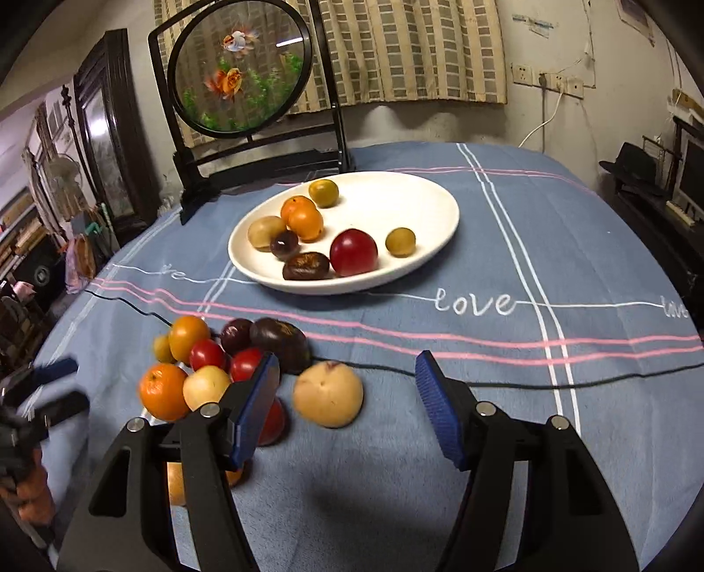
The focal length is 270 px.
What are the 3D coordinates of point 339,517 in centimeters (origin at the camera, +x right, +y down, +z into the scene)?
(-0.5, 12.0, 10.3)

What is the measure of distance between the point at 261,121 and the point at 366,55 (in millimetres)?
676

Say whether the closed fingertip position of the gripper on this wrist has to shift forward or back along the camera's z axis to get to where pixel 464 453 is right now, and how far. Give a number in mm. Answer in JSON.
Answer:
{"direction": "back", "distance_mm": 68}

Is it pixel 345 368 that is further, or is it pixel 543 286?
pixel 543 286

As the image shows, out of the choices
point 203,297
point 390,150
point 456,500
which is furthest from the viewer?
point 390,150

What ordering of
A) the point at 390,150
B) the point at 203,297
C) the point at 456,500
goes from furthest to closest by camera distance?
1. the point at 390,150
2. the point at 203,297
3. the point at 456,500

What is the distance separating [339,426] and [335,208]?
0.29 m

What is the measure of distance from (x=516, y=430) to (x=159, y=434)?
0.383ft

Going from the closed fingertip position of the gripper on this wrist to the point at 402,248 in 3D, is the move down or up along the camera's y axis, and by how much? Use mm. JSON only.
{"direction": "up", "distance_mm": 71}

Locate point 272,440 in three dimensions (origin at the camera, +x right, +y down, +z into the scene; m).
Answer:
(-0.046, 0.093, 0.140)

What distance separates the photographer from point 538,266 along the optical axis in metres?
0.20

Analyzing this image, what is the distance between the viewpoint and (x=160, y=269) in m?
0.33

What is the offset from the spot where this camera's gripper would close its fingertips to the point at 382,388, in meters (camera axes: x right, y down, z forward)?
(0.020, 0.027, 0.031)

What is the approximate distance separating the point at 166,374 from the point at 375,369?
0.493ft

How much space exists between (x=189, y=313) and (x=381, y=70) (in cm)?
94.8

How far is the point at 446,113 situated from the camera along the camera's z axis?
0.83 meters

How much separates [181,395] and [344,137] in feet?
1.41

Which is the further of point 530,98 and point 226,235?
point 530,98

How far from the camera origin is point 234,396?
8.1 centimetres

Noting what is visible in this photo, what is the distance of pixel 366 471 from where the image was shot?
12.3 centimetres

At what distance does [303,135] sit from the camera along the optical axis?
1.363 feet

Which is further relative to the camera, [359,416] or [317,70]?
[317,70]

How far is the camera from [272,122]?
402mm

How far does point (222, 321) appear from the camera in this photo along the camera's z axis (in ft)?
0.76

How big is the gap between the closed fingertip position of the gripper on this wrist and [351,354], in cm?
5.6

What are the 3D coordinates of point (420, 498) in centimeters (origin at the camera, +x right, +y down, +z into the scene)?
(3.7, 10.9, 10.5)

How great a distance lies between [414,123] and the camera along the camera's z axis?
0.89m
